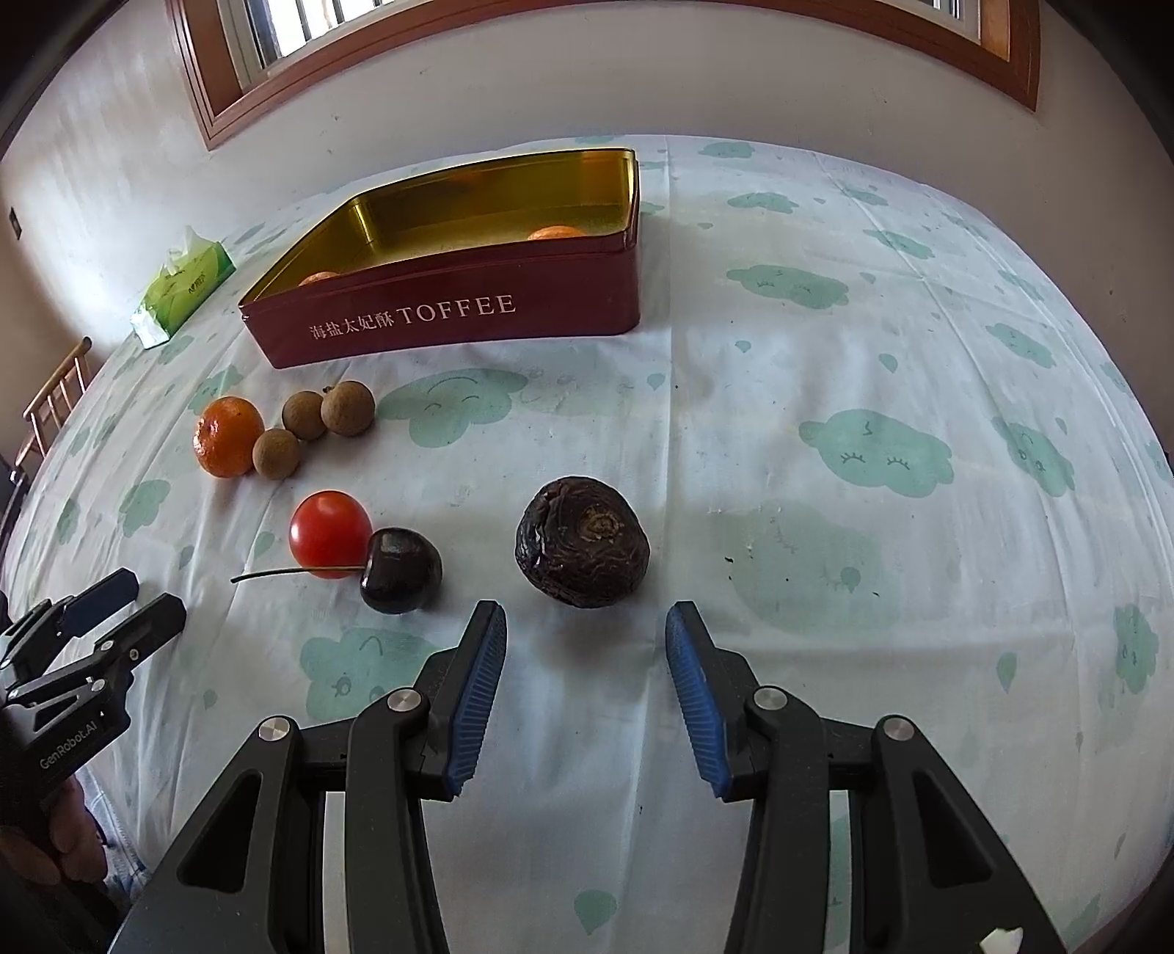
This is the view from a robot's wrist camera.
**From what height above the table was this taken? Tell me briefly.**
It's 12.9 cm up.

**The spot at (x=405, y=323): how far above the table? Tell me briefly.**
Its height is 1.6 cm.

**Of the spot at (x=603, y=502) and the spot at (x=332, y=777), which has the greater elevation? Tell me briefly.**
The spot at (x=332, y=777) is higher.

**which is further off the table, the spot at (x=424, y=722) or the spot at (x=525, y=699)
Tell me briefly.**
The spot at (x=424, y=722) is higher.

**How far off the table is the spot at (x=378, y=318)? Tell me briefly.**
It's 2.1 cm up.

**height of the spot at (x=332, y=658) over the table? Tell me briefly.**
Its height is 0.0 cm.

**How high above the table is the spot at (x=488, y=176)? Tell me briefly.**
Its height is 3.5 cm.

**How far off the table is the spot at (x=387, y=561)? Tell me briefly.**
It's 2.0 cm up.

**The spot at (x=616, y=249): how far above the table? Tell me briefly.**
It's 4.2 cm up.

